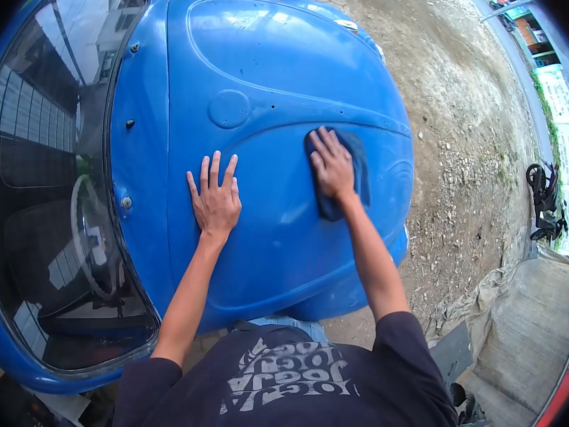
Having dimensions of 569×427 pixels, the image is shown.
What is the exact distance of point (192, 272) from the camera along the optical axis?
0.369 meters

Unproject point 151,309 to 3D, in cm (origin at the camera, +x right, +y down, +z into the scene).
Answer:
(-32.3, 23.0, 42.1)

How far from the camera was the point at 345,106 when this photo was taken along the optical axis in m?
0.515

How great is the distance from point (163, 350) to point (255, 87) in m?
0.551

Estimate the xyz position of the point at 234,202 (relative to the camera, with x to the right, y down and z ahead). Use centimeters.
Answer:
(-10.1, -2.3, 43.2)

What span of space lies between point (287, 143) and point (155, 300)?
1.586 feet

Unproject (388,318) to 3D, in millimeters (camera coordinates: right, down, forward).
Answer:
(161, 158, 280)

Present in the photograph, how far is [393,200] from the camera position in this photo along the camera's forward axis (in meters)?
0.683

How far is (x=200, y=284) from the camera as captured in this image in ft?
1.219

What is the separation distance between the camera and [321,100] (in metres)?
0.491

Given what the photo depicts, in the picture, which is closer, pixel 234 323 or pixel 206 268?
pixel 206 268

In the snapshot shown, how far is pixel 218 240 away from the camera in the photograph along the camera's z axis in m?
0.411

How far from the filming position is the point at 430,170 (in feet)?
5.395

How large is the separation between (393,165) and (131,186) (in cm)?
74.3

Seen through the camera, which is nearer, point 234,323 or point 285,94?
point 285,94

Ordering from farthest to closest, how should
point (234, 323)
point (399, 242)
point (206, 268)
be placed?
point (399, 242) > point (234, 323) > point (206, 268)

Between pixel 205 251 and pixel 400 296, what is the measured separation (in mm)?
360

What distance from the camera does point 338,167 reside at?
49.2 centimetres

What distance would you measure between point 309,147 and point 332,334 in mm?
1612

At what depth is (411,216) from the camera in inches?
64.43

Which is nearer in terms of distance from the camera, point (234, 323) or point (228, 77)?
point (228, 77)

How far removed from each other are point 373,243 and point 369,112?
392 millimetres

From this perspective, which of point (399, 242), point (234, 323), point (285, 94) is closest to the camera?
point (285, 94)
